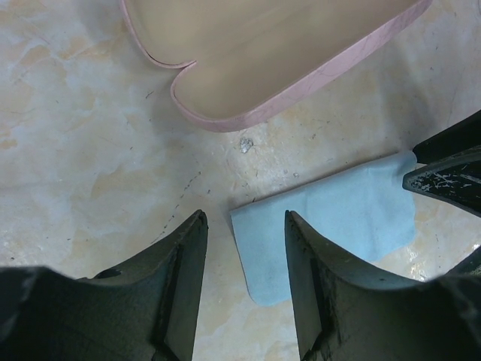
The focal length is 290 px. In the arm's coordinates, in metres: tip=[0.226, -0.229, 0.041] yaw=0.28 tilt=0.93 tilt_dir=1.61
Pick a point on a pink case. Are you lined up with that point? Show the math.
Pink case: at (328, 71)
Where the gripper would land, going straight down: (232, 213)
Error right in the image ~ 0.033 m
Error up in the image ~ 0.069 m
Image right, in the arm's axes = (cos(yaw), sin(yaw)) = (cos(0.28), sin(0.28)) = (0.961, 0.276)
Image up, in the arm's axes = (-sin(yaw), cos(yaw)) = (-0.276, 0.961)
Move = error right * image right + error up * image up = 0.033 * (0.961, 0.276) + 0.069 * (-0.276, 0.961) = (0.013, 0.075) m
Target = tip + move = (0.226, -0.229) + (0.013, 0.075) = (0.239, -0.154) m
Distance to move = sqrt(0.013**2 + 0.075**2) = 0.076 m
Lined up (within 0.02 m)? 0.076 >= 0.02, so no
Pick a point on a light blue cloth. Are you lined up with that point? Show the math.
Light blue cloth: at (359, 207)
Where the gripper would land, going straight down: (232, 213)
Error right in the image ~ 0.093 m
Error up in the image ~ 0.001 m
Image right, in the arm's axes = (cos(yaw), sin(yaw)) = (cos(0.28), sin(0.28)) = (0.961, 0.276)
Image up, in the arm's axes = (-sin(yaw), cos(yaw)) = (-0.276, 0.961)
Move = error right * image right + error up * image up = 0.093 * (0.961, 0.276) + 0.001 * (-0.276, 0.961) = (0.089, 0.027) m
Target = tip + move = (0.226, -0.229) + (0.089, 0.027) = (0.315, -0.202) m
Distance to move = sqrt(0.089**2 + 0.027**2) = 0.093 m
Lined up (within 0.02 m)? 0.093 >= 0.02, so no
